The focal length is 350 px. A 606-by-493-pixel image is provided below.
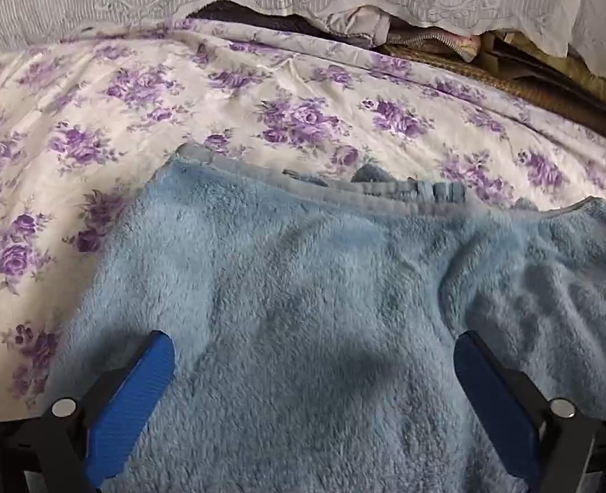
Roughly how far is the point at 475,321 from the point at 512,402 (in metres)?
0.070

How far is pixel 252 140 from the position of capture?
26.2cm

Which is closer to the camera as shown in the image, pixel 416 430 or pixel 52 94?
pixel 416 430

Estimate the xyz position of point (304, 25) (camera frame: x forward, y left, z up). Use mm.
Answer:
(445, 1, 327)

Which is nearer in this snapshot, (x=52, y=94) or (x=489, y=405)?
(x=489, y=405)

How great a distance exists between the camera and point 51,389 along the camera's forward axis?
92 mm

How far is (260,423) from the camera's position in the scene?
10.4cm

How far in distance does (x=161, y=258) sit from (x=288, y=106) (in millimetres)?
199

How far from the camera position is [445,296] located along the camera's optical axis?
144mm

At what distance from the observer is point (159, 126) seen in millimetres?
254

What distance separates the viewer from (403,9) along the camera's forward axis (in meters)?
0.400

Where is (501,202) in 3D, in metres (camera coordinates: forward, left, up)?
(0.254, -0.163, 0.036)

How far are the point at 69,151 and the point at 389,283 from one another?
0.233 metres

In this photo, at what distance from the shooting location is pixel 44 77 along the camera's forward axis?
269 mm

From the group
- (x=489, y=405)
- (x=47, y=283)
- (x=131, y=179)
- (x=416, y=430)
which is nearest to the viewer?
(x=489, y=405)

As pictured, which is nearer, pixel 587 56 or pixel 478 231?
pixel 478 231

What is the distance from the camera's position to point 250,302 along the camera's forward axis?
132 mm

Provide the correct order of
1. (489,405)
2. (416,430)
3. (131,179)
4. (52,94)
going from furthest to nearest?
(52,94), (131,179), (416,430), (489,405)

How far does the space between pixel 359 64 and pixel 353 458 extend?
357mm

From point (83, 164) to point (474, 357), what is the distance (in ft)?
0.837

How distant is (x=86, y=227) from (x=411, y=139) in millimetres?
264

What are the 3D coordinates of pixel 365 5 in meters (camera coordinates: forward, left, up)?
(0.416, -0.088, 0.349)

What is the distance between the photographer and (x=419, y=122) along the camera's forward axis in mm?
291
